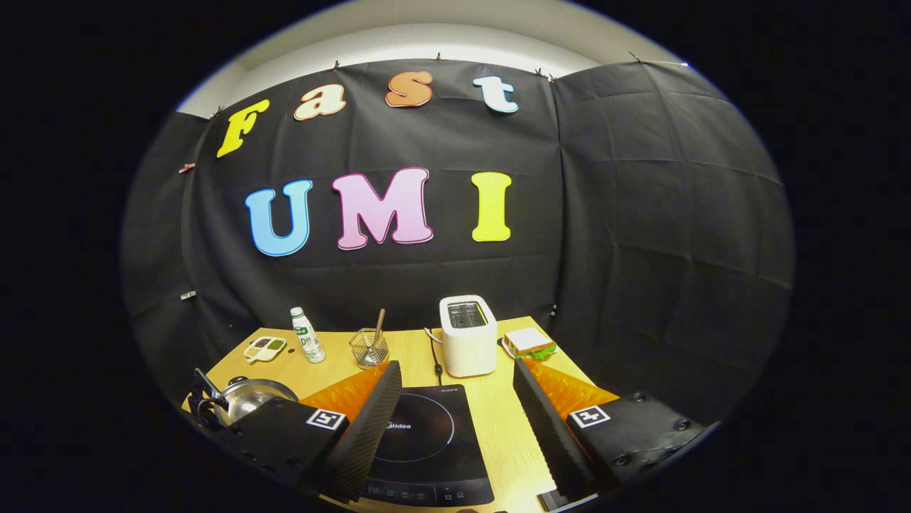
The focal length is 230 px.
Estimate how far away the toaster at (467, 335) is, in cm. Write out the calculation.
Actual size ≈ 11.8 cm
Opposite edges: (442, 337), (496, 334)
Size in the image = √((496 − 442)² + (337 − 334)²) = 54 px
Distance from the camera = focal length × actual size / size in the image = 230 × 11.8 / 54 = 50.3 cm
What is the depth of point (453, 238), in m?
0.871
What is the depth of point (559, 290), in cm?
101.0
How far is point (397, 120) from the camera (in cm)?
73.1
